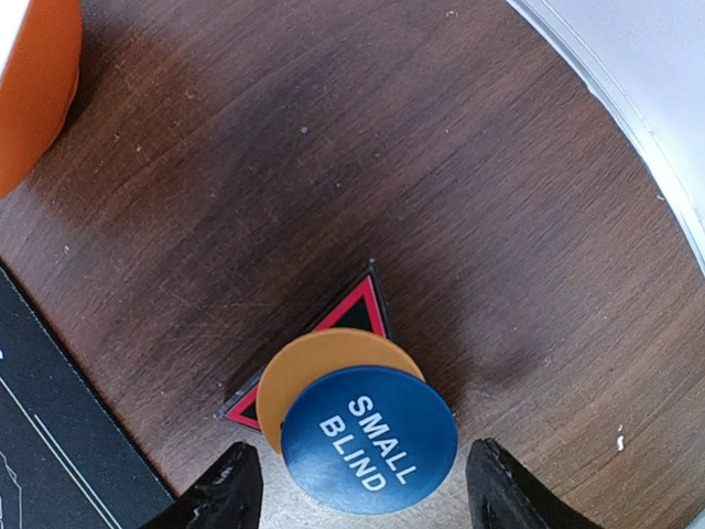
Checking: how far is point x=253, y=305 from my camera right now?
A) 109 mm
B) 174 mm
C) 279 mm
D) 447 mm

A)

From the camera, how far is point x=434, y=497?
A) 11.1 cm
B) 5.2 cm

A)

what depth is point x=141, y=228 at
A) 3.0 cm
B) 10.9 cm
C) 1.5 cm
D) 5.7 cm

B)

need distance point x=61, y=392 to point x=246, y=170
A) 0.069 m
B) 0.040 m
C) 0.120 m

C)

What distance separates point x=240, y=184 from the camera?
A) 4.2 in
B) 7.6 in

A)

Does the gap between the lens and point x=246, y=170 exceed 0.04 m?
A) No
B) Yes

B)

